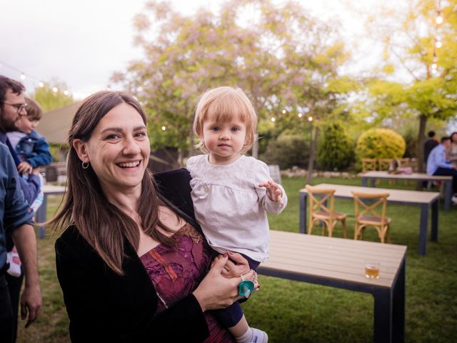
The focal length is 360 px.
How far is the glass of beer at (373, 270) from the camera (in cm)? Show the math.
Endpoints: (372, 261), (372, 278)
Actual span ~ 12.4 cm
Span in the image = 278 - 261 = 17 px
Distance from the camera = focal length * actual span / span in the image = 360 * 12.4 / 17 = 262.6 cm
